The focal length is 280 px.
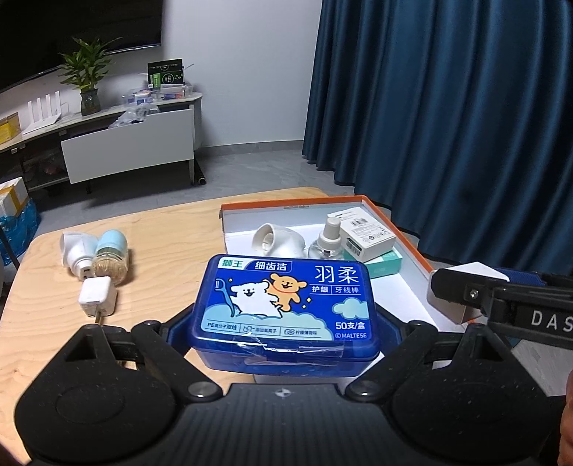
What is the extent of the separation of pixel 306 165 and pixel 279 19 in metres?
0.90

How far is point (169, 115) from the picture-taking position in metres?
0.94

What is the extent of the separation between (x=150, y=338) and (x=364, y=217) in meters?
0.31

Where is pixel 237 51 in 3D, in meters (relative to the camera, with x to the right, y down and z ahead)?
(-0.266, -0.995, 1.250)

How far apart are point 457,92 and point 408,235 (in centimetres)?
62.6

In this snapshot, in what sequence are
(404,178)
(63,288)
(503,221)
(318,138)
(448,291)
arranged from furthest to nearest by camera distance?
(318,138), (404,178), (503,221), (63,288), (448,291)

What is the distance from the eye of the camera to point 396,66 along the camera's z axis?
2.952 ft

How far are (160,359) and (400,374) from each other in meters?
0.07

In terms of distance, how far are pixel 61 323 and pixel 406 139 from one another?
1.20 metres

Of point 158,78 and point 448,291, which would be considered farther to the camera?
point 158,78

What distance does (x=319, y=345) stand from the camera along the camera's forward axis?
4.16 inches

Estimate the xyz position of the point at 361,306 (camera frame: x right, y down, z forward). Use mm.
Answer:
(34, 33, 119)

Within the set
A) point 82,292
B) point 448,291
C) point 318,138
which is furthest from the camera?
point 318,138

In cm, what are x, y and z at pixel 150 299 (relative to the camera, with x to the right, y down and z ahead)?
(-15.4, 7.4, 27.6)

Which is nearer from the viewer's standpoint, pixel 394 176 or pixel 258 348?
pixel 258 348

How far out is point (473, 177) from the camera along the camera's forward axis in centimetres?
75.1

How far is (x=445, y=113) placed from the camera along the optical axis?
794mm

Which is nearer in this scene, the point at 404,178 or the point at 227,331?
the point at 227,331

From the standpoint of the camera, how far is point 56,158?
0.92m

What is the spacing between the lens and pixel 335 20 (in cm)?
109.1

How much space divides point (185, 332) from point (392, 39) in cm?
121.0

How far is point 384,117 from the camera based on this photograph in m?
1.05

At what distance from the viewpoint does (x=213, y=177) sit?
4.521 feet
